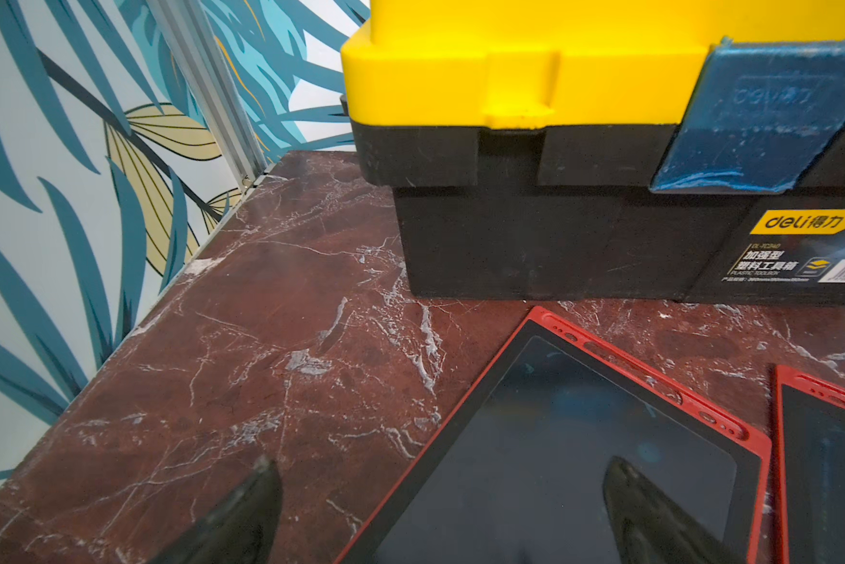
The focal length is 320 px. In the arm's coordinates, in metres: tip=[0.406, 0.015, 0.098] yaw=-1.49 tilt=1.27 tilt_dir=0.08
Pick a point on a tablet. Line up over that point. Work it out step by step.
Tablet: at (495, 506)
Spot straight below the gripper: (440, 534)
Offset right in the image ≈ 0.027 m
Offset up in the image ≈ 0.010 m
Image right, in the arm's axes = (cos(yaw), sin(yaw)) = (cos(-1.49), sin(-1.49)) = (0.081, -0.997)
Image up, in the arm's axes = (-sin(yaw), cos(yaw)) = (0.997, 0.081)
Move = offset right × image right + offset up × image up = 0.027 × (0.081, -0.997) + 0.010 × (0.997, 0.081) = (0.012, -0.026) m
Target = tip + move = (0.406, 0.015) + (0.012, -0.026) = (0.418, -0.011) m
Distance to move = √(0.012² + (-0.026)²) = 0.029 m
Lined up to begin with (within 0.02 m)? 0.029 ≥ 0.02, so no
